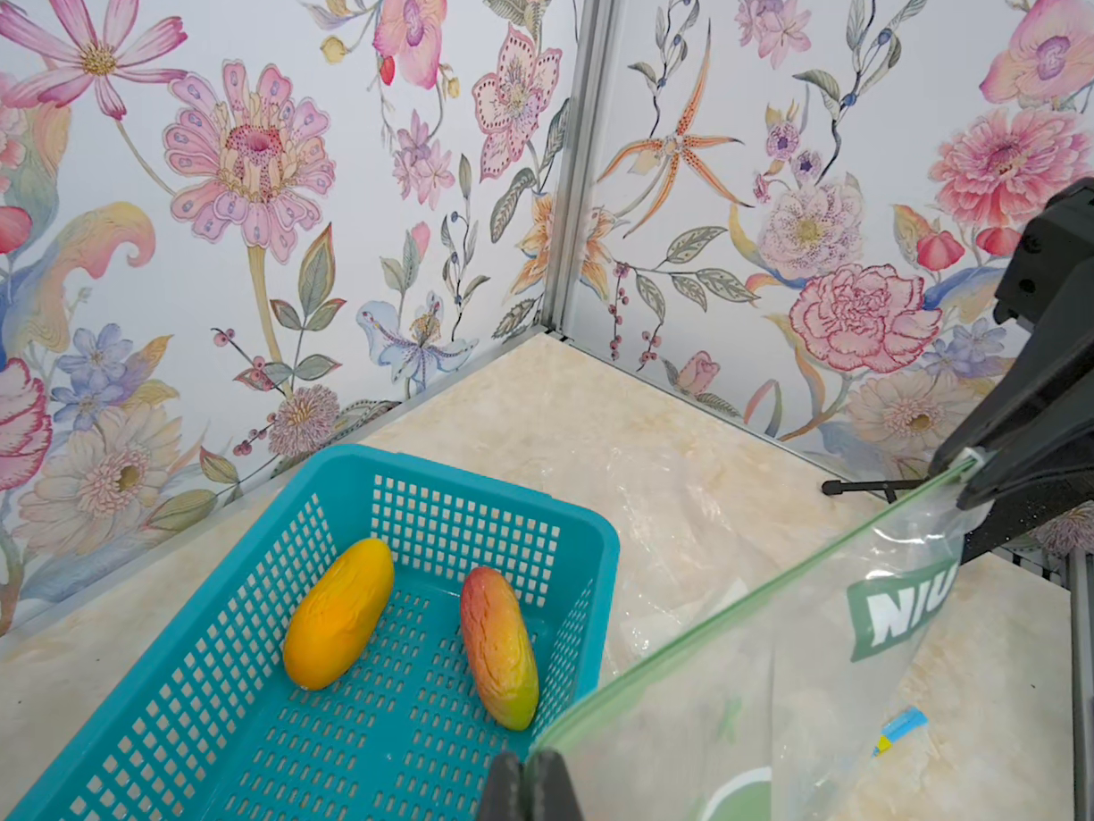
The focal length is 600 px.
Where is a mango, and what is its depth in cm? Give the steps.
Pixel: (332, 627)
Endpoints: (307, 593), (372, 633)
Size in pixels = √((372 − 307)² + (633 − 593)²) = 76 px
Physical size ≈ 5.7 cm
Depth = focal length × physical size / size in pixels = 600 × 5.7 / 76 = 45.0 cm
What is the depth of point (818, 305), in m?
0.758
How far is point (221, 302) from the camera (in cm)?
51.6
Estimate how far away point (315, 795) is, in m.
0.401
